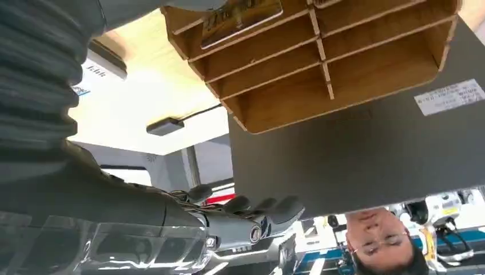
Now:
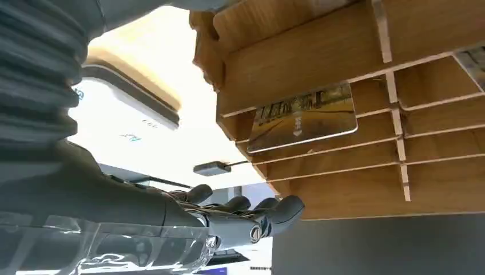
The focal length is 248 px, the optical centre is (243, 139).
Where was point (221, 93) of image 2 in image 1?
[168, 13]
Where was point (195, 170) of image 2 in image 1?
[148, 130]
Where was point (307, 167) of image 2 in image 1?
[252, 79]
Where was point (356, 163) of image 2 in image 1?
[289, 69]
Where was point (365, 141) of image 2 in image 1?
[293, 45]
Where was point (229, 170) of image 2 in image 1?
[182, 125]
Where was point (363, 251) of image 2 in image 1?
[306, 158]
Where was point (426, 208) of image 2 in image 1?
[345, 101]
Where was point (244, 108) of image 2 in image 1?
[192, 22]
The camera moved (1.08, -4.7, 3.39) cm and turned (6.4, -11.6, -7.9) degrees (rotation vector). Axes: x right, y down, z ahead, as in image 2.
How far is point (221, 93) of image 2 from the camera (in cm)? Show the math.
In image 1: (168, 13)
Lens distortion: small
Corrected for the turn = (168, 13) rotated by (-6.4, 11.6, 7.9) degrees = (237, 44)
Parallax in y = 44 - 93 = -49 px
Pixels from centre = 44 - 139 = -95 px
Depth = (focal length * move down - pixels from centre * move ahead) / parallax = (248 * (-4.7) - (-95) * 3.39) / (-49) = (-1165.6 - (-322.05)) / (-49) = -843.55 / (-49) = 17.2 cm
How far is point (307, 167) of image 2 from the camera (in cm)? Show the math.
In image 1: (252, 79)
Lens distortion: small
Corrected for the turn = (252, 79) rotated by (-6.4, 11.6, 7.9) degrees = (309, 112)
Parallax in y = 112 - 167 = -55 px
Pixels from centre = 112 - 139 = -27 px
Depth = (focal length * move down - pixels from centre * move ahead) / parallax = (248 * (-4.7) - (-27) * 3.39) / (-55) = (-1165.6 - (-91.53)) / (-55) = -1074.07 / (-55) = 19.5 cm
